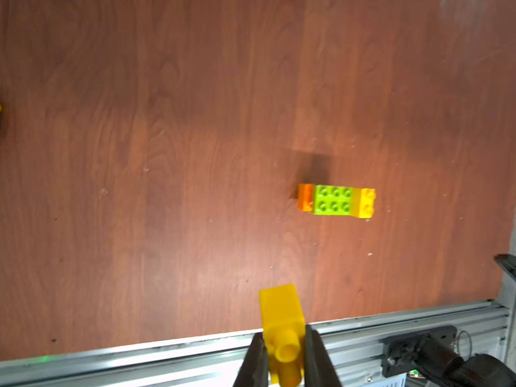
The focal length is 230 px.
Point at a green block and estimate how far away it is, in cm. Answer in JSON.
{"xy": [333, 198], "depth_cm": 27.5}
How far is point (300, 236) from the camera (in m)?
0.336
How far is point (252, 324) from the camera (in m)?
0.329
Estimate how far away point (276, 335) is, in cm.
7.8
